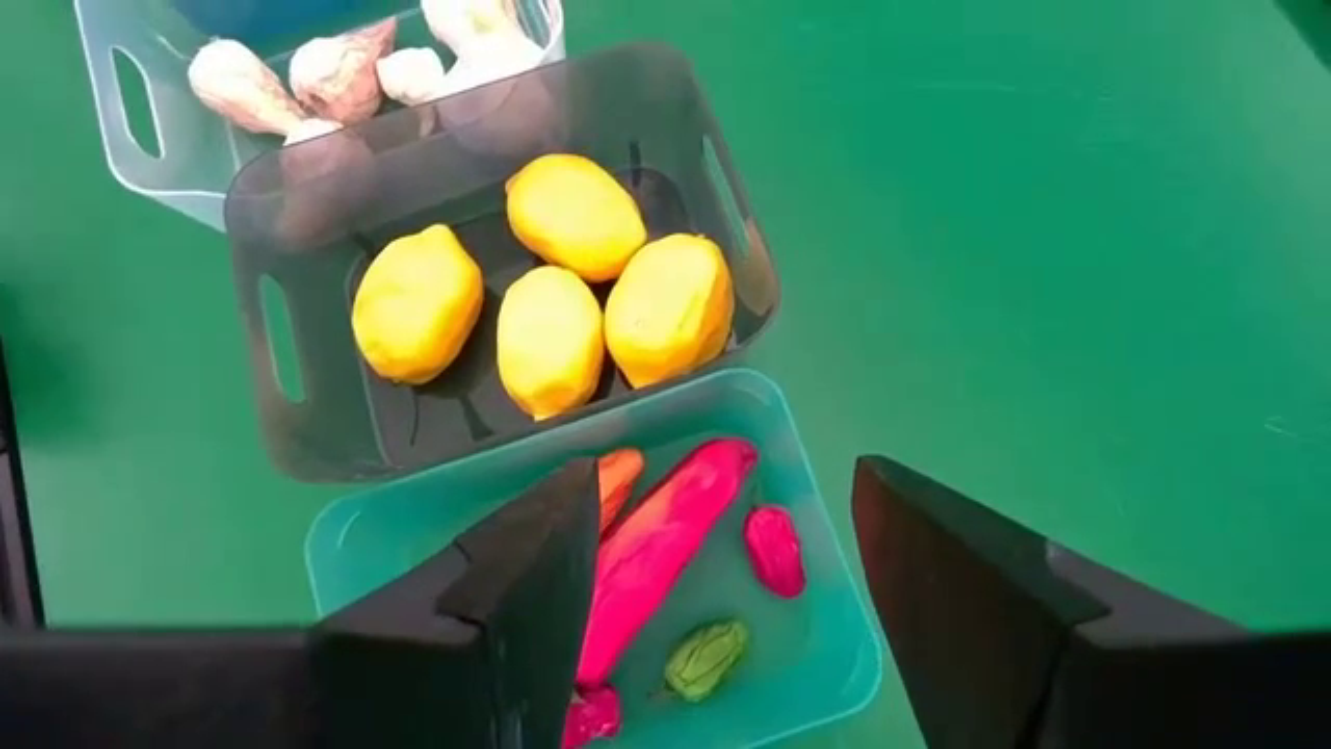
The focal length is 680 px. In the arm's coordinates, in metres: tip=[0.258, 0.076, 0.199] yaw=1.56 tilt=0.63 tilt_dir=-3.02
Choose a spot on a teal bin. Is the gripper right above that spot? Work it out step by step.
Teal bin: pixel (805, 677)
Spot straight below the gripper: (728, 536)
Gap right in the picture: about 0.032 m
Gap up in the picture: about -0.059 m
Picture right, in the arm's axes = (cos(yaw), sin(yaw)) = (cos(1.56), sin(1.56)) = (0.011, 1.000)
Picture up, in the arm's axes = (-sin(yaw), cos(yaw)) = (-1.000, 0.011)
Move = gap right * picture right + gap up * picture up = 0.032 * (0.011, 1.000) + (-0.059) * (-1.000, 0.011) = (0.059, 0.031) m
Goal = tip + move = (0.258, 0.076) + (0.059, 0.031) = (0.317, 0.107) m
Distance to move = sqrt(0.059^2 + 0.031^2) = 0.067 m
Lined up (within 0.02 m)? 0.067 >= 0.02, so no
